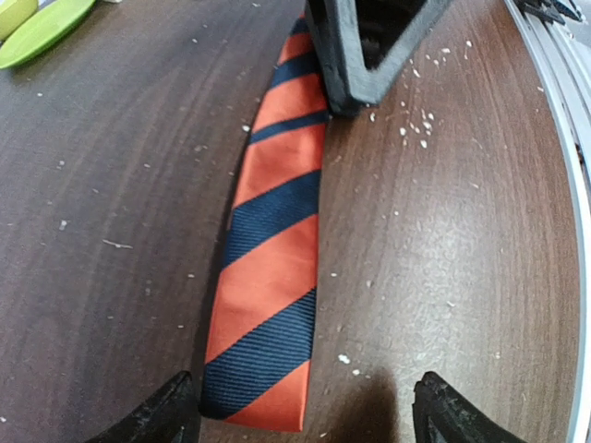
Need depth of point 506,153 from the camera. 6.0 inches
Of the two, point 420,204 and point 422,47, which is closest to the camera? point 420,204
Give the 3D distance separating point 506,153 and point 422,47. 4.0 inches
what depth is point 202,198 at 5.6 inches
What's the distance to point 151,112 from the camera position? 6.6 inches
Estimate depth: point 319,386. 4.4 inches
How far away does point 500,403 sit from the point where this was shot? 4.1 inches
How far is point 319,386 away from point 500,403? 3.2 inches
